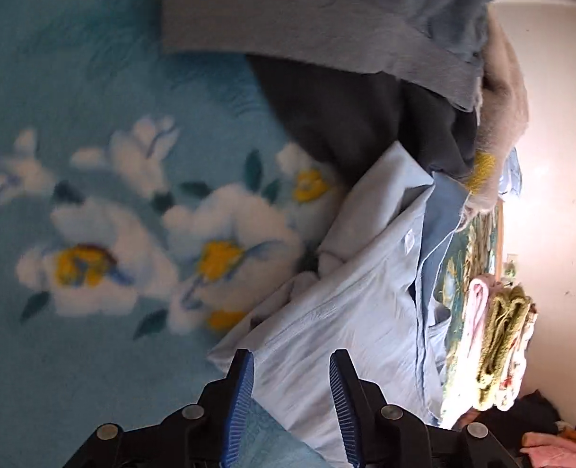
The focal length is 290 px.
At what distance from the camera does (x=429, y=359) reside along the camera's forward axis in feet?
0.92

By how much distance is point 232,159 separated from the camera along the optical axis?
13.0 centimetres

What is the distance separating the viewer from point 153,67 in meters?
0.10

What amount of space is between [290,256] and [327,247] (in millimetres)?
24

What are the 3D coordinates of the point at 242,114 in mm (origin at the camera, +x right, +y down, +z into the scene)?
(-21, -59, 132)

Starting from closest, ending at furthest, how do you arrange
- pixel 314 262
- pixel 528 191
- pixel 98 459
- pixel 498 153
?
pixel 98 459, pixel 314 262, pixel 498 153, pixel 528 191

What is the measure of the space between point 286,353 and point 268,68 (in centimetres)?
14.8

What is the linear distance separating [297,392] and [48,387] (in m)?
0.13

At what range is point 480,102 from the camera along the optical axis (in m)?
0.19

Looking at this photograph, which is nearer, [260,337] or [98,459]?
[98,459]

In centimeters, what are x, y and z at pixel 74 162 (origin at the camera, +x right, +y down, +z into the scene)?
(-7.5, -2.9, 8.2)

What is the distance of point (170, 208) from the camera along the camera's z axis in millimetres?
111

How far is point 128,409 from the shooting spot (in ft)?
0.30

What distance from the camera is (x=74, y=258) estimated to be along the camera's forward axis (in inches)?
3.31

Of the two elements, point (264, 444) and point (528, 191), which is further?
point (528, 191)

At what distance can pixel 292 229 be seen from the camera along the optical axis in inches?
6.17

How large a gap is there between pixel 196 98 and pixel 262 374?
136 millimetres
